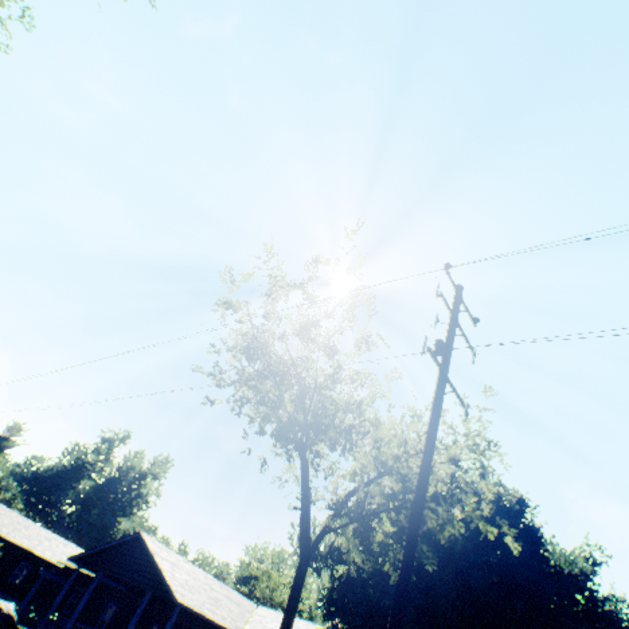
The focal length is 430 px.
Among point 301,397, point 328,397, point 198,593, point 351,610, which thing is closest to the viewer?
point 328,397

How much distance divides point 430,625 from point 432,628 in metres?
0.52

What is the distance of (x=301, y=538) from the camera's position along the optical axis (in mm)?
17603

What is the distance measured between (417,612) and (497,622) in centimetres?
867

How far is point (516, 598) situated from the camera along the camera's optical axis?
40.2 m

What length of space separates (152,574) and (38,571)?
2661 cm

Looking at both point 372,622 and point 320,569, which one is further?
point 320,569

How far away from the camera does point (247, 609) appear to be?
25.7 meters

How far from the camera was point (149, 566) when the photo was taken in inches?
866

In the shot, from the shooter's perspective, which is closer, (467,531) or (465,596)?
(465,596)

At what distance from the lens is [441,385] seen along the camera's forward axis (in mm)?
9074

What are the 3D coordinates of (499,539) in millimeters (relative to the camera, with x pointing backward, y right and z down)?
(-39084, 16754, 20363)

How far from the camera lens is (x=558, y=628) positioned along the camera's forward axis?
1497 inches

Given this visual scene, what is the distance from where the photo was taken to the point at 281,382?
21049 millimetres

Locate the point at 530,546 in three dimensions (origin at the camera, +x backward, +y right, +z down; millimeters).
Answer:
(-40029, 20021, 21476)

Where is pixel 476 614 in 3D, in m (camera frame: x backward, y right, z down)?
(-37.99, 14.25, 26.36)

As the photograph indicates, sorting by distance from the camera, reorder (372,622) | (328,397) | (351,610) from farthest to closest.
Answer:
1. (351,610)
2. (372,622)
3. (328,397)

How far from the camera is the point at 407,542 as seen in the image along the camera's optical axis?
23.4ft

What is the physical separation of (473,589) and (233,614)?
82.4 ft

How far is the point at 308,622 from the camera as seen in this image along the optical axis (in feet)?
83.9

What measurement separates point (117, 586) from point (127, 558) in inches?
237

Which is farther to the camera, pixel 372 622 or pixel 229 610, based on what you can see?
pixel 372 622

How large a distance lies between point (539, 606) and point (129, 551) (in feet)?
118
